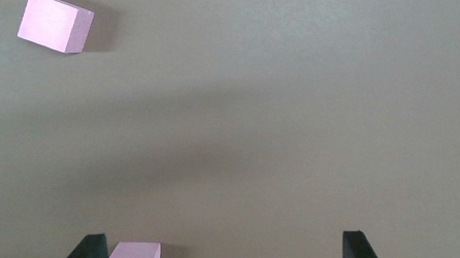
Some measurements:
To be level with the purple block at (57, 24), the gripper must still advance 35.3 centimetres.
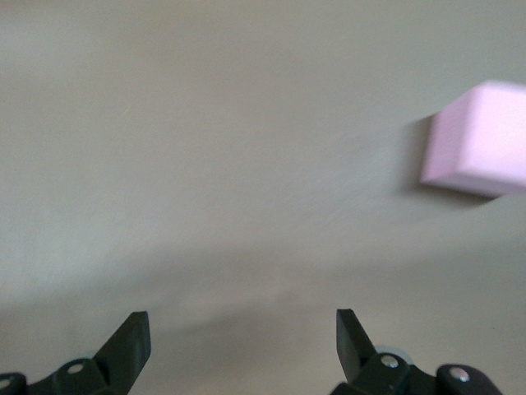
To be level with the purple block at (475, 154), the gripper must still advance 4.7 centimetres.
